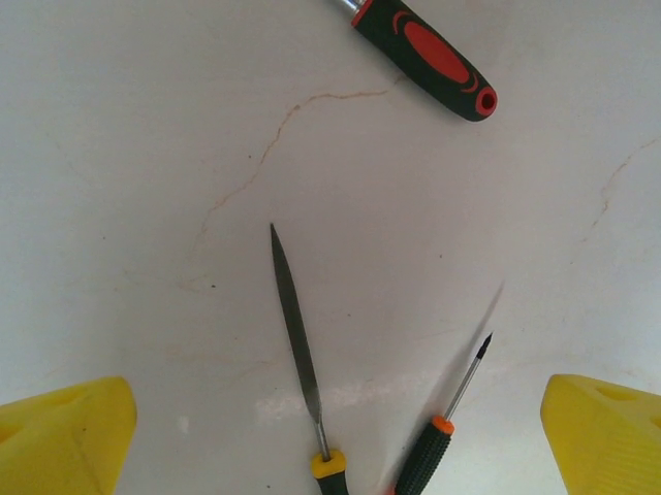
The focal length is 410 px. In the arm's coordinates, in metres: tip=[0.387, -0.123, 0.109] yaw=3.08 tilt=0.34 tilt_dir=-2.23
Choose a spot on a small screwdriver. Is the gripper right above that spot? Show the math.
Small screwdriver: pixel (439, 449)
Spot straight below the gripper: (297, 294)
Error right in the image ≈ 0.066 m
Error up in the image ≈ -0.080 m
Image right, in the arm's axes = (cos(yaw), sin(yaw)) = (cos(3.08), sin(3.08)) = (-0.998, 0.062)
Image up, in the arm's axes = (-sin(yaw), cos(yaw)) = (-0.062, -0.998)
Move = error right · image right + error up · image up = 0.066 · (-0.998, 0.062) + (-0.080) · (-0.062, -0.998) = (-0.061, 0.084) m
Goal = tip + move = (0.387, -0.123) + (-0.061, 0.084) = (0.326, -0.039) m
Length of the move = √((-0.061)² + 0.084²) = 0.104 m
Lined up (within 0.02 m)? 0.104 ≥ 0.02, so no
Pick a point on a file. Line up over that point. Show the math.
File: pixel (294, 320)
Spot straight below the gripper: (297, 294)
Error right in the image ≈ -0.001 m
Error up in the image ≈ -0.011 m
Image right, in the arm's axes = (cos(yaw), sin(yaw)) = (cos(3.08), sin(3.08)) = (-0.998, 0.062)
Image up, in the arm's axes = (-sin(yaw), cos(yaw)) = (-0.062, -0.998)
Move = error right · image right + error up · image up = -0.001 · (-0.998, 0.062) + (-0.011) · (-0.062, -0.998) = (0.002, 0.011) m
Goal = tip + move = (0.387, -0.123) + (0.002, 0.011) = (0.389, -0.112) m
Length of the move = √(0.002² + 0.011²) = 0.011 m
Lined up already (within 0.02 m)? 0.011 < 0.02, so yes
